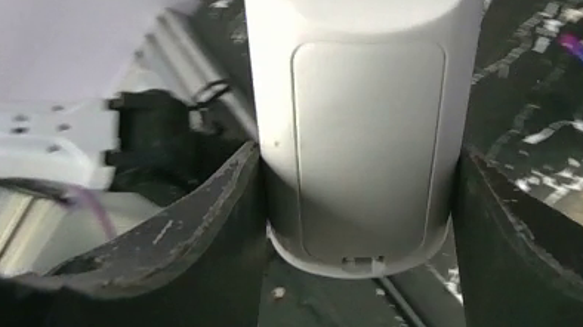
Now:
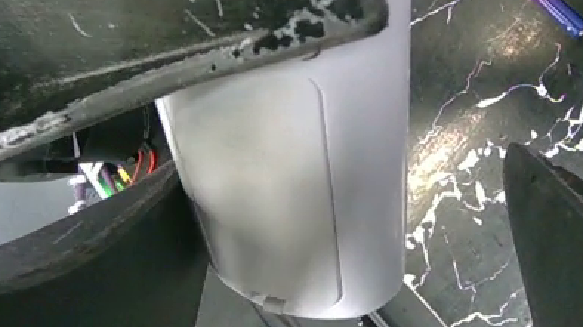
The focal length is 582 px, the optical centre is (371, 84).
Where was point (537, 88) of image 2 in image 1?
[577, 124]
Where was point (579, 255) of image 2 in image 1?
on the gripper
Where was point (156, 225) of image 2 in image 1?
on the gripper
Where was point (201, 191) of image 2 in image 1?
moved
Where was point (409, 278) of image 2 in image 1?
hidden
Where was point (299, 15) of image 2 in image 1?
moved
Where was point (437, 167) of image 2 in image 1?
hidden
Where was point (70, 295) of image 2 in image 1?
on the gripper
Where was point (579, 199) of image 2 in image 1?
on the gripper
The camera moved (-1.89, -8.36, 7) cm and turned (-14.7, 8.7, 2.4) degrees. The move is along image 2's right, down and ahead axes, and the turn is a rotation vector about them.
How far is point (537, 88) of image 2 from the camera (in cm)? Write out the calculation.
In image 1: (577, 124)
Lens distortion: small
Without the rotation = (577, 124) rotated by (14.7, -8.7, -2.4) degrees = (482, -32)
Shift in y = -32 - 88 = -120 px
Pixels from centre = -32 - 84 = -116 px
Depth = (focal length * move down - pixels from centre * move ahead) / shift = (582 * (-8.36) - (-116) * 7) / (-120) = (-4865.52 - (-812)) / (-120) = -4053.52 / (-120) = 33.8 cm
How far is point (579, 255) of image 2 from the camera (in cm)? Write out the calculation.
In image 1: it moves with the camera, so can't triangulate
Depth by eye ~ 9.8 cm
